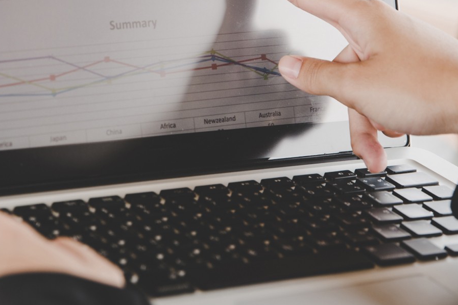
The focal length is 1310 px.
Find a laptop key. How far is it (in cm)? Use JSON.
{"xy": [280, 267], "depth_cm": 62.1}
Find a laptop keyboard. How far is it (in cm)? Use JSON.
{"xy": [262, 227], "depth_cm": 64.8}
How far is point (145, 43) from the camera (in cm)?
69.9
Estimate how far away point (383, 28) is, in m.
0.701
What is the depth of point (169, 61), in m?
0.702
